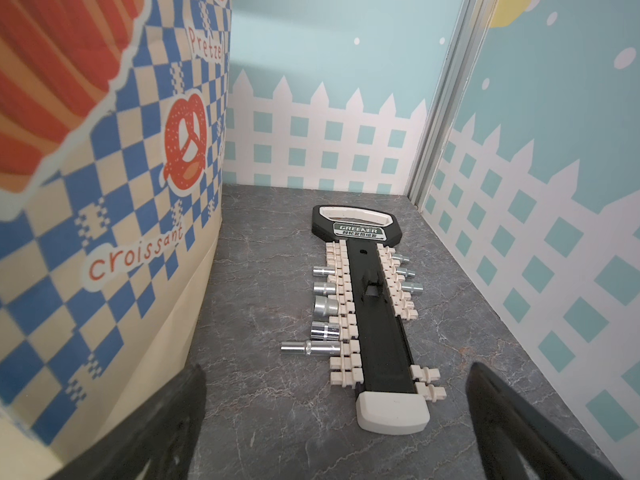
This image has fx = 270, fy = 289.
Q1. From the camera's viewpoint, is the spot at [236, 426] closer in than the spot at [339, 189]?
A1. Yes.

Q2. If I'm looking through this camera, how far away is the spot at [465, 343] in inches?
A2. 10.3 inches.

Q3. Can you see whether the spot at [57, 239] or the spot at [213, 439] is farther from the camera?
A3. The spot at [213, 439].

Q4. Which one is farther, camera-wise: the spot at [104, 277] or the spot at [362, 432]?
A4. The spot at [362, 432].

